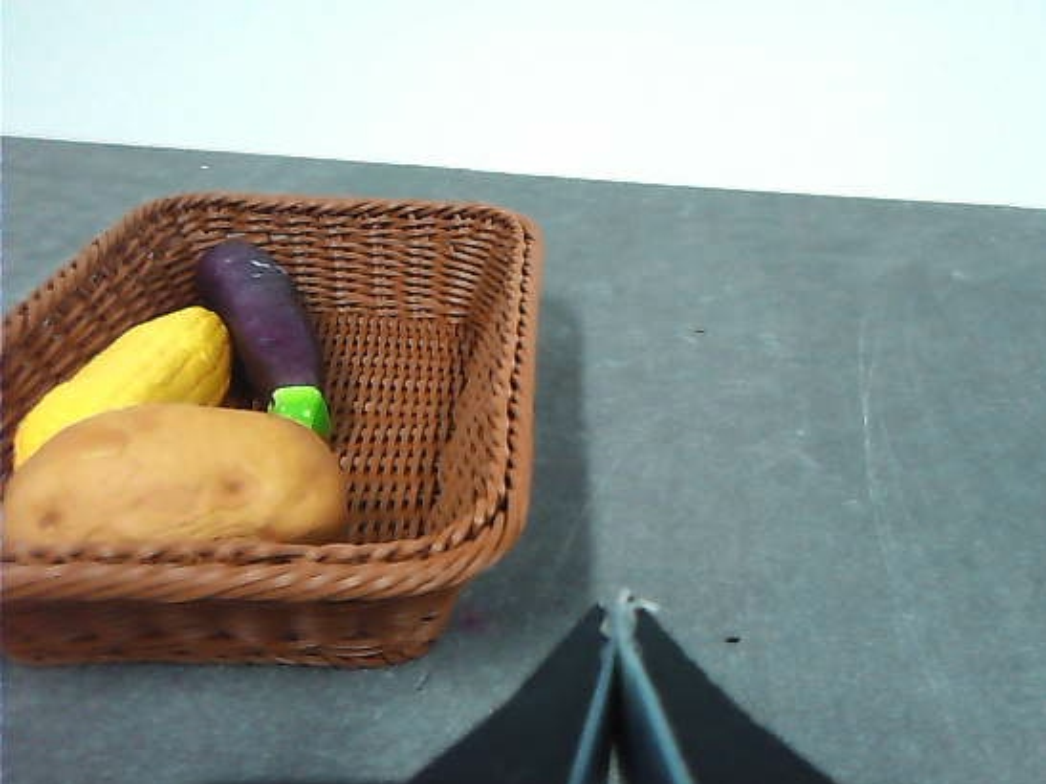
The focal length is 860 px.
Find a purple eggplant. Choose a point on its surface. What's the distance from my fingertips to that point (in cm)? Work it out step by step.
Where the fingertips would meet: pixel (626, 622), depth ~ 13.4 cm
Purple eggplant: pixel (261, 326), depth ~ 35.5 cm
Forward = object depth - fingertip depth = 35.5 - 13.4 = 22.1 cm
Right of the fingertips ~ -15.0 cm
Down from the fingertips ~ -7.9 cm
Straight-line distance = sqrt(forward**2 + right**2 + down**2) = sqrt(22.1**2 + (-15.0)**2 + (-7.9)**2) = 27.9 cm
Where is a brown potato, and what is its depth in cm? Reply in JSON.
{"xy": [171, 480], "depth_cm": 23.7}
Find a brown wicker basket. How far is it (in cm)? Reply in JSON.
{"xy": [429, 333], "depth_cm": 44.2}
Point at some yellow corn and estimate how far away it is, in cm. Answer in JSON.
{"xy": [130, 379], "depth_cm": 29.8}
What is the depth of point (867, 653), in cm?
29.5
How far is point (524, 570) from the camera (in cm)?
31.7
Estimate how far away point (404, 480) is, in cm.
33.9
